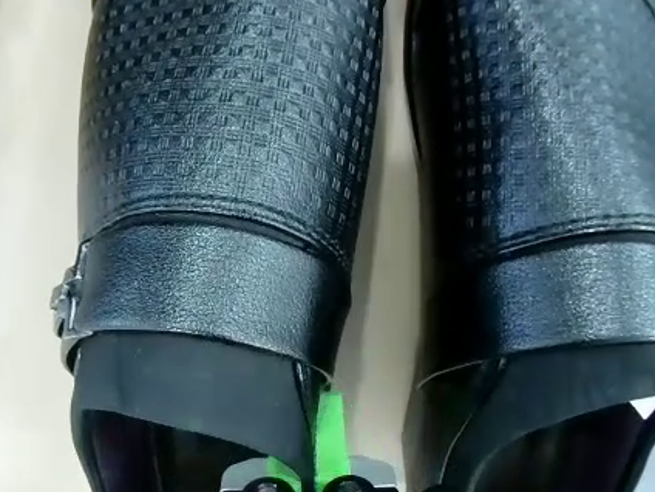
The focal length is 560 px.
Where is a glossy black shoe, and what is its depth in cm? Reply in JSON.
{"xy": [234, 65], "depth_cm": 11.7}
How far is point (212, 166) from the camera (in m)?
0.11
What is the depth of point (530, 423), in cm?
11.1
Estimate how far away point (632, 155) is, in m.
0.11
